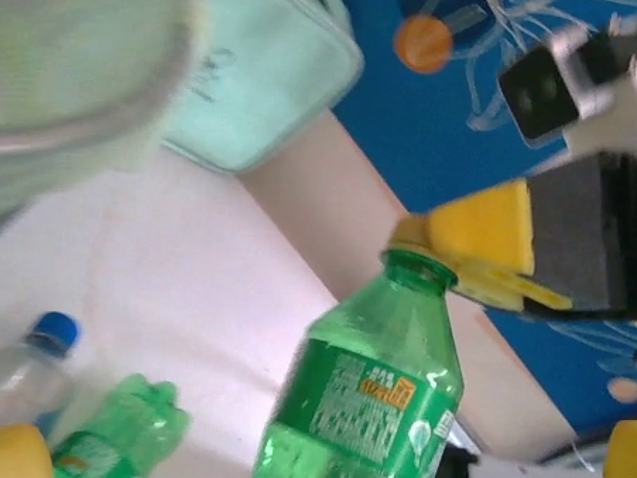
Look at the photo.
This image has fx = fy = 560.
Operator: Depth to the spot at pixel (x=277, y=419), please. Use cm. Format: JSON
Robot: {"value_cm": 18.8}
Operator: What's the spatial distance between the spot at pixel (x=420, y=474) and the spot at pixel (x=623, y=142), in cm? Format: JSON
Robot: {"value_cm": 17.1}
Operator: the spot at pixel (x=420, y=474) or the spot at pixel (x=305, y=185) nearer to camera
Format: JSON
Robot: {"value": "spot at pixel (x=420, y=474)"}
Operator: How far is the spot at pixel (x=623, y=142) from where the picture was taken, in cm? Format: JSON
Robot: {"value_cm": 24.7}
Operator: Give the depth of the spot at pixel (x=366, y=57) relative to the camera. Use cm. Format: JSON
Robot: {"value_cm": 63.7}
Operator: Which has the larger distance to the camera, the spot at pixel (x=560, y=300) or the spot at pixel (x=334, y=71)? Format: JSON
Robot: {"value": "spot at pixel (x=334, y=71)"}
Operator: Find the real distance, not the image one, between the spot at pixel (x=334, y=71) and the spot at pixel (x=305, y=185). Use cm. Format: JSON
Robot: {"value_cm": 19.9}
